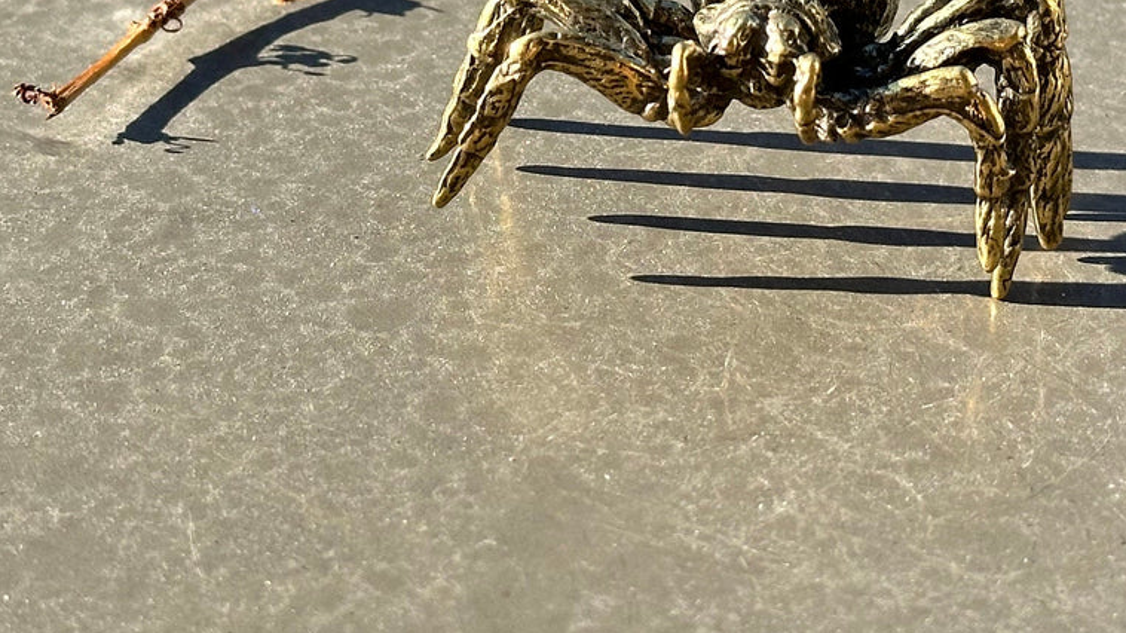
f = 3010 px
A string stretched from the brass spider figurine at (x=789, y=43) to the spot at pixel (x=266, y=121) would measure 0.048 m.
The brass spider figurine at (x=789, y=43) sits 0.191 m from the camera.
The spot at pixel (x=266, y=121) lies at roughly 0.222 m from the camera.
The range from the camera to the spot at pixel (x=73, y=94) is 0.222 m.
